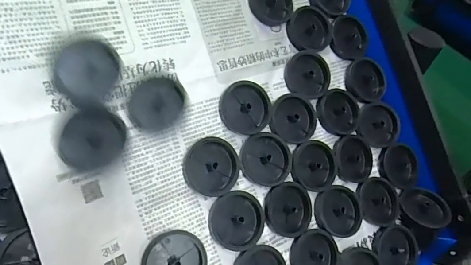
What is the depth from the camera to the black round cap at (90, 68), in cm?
28.5
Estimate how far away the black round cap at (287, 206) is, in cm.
35.1
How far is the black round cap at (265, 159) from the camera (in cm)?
35.4
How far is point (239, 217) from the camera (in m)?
0.32
